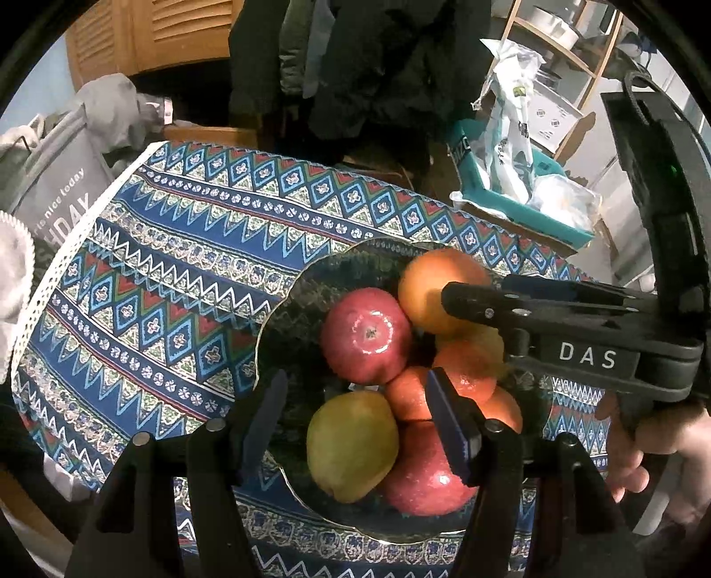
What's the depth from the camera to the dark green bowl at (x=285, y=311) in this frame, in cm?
It's 19.5 cm away.
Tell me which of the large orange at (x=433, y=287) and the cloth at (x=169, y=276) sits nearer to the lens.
I'd say the large orange.
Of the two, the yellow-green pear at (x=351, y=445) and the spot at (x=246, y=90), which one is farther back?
I think the spot at (x=246, y=90).
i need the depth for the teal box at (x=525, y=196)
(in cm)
45.0 cm or so.
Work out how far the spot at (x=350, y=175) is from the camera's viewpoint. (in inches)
11.8 in or so.
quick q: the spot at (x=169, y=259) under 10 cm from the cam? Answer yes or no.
no
